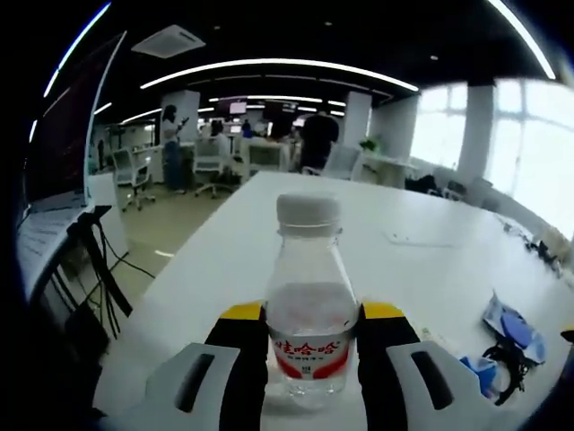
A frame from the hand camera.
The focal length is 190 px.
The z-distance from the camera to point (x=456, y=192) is 1940 millimeters.
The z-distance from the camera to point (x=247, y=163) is 2150 millimeters.
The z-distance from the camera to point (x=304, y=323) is 81 millimeters.
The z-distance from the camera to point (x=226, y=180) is 2804 millimeters.
